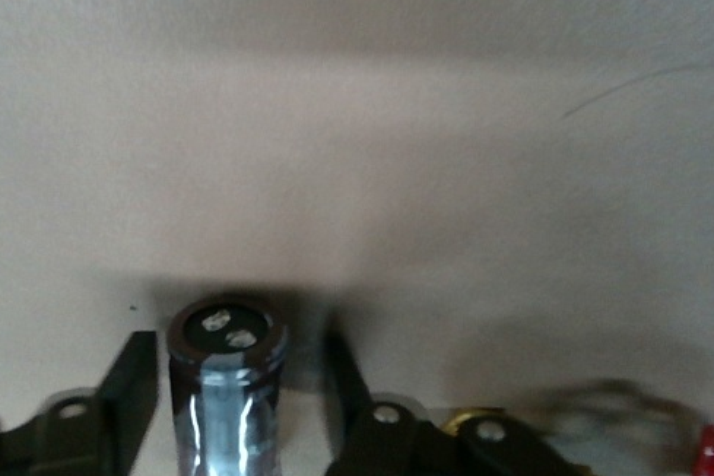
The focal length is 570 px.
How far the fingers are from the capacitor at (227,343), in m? Roughly 0.038m
